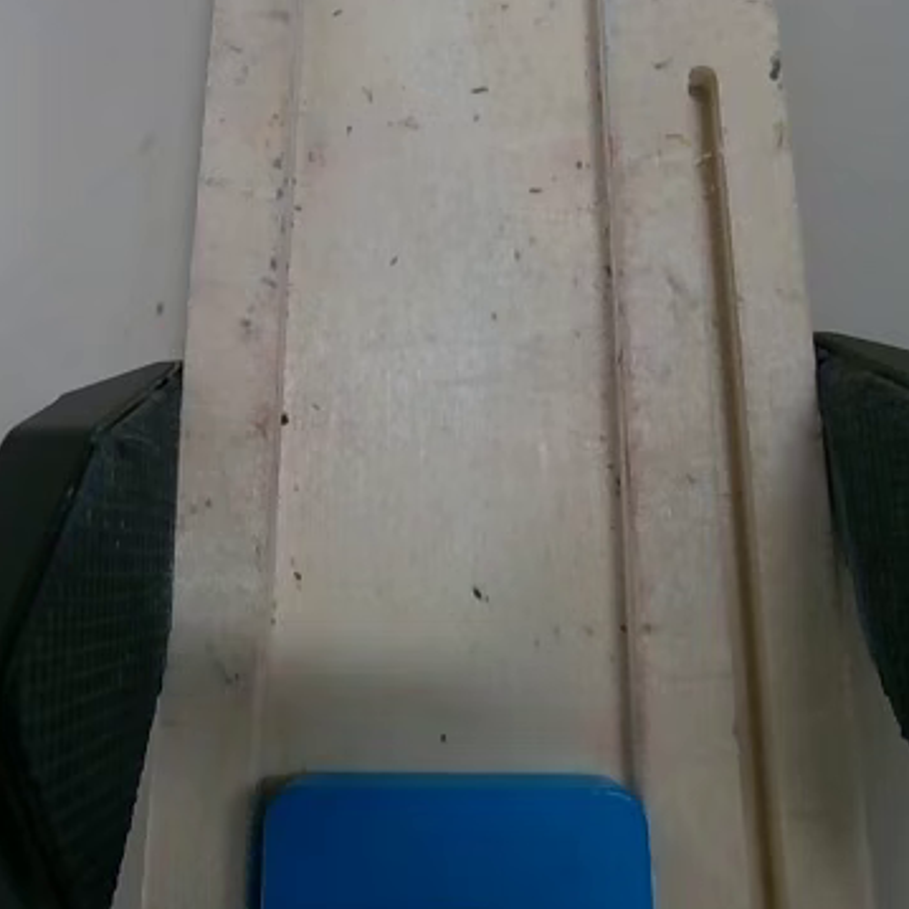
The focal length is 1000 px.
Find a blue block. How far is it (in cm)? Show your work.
Location: (365, 854)
Endpoints: (262, 855), (649, 855)
Apparent size = 649 - 262 = 387 px
Physical size: about 3.2 cm
Depth = focal length * physical size / apparent size = 1000 * 3.2 / 387 = 8.3 cm
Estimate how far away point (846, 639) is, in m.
0.09
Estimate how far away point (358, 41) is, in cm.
11.0
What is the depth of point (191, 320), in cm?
10.0
